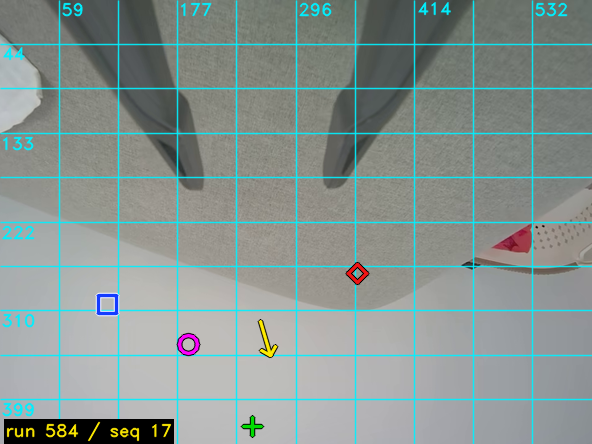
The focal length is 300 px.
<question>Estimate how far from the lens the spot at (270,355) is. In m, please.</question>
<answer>Looks like 0.601 m.</answer>
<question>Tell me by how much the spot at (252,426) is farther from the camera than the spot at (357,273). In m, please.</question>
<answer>0.148 m behind.</answer>
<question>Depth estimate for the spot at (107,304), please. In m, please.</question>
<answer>It's 0.547 m away.</answer>
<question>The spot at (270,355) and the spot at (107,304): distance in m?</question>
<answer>~0.332 m</answer>
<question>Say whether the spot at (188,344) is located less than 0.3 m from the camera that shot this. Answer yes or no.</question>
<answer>no</answer>
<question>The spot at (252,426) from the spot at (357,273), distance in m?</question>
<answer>Just about 0.360 m.</answer>
